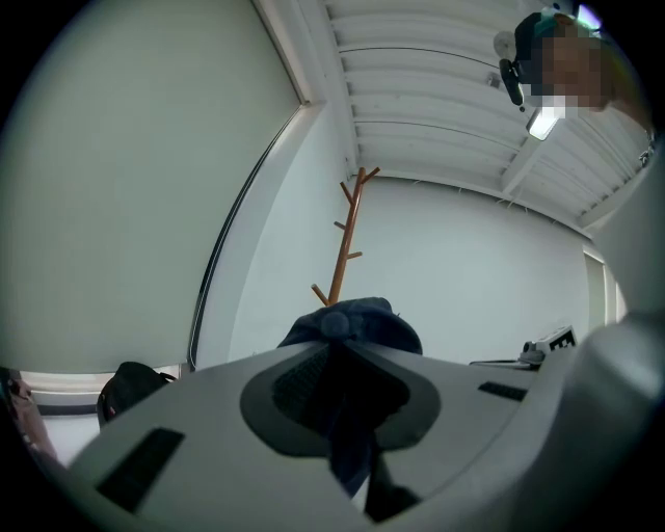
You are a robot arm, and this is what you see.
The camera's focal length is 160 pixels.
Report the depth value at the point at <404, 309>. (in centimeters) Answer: About 124 cm
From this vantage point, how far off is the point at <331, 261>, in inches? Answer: About 61 in
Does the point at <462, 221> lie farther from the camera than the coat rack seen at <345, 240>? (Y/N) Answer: Y
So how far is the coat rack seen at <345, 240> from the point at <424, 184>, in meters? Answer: About 1.57 m
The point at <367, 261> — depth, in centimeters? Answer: About 141 cm
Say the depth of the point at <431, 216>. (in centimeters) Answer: About 137 cm
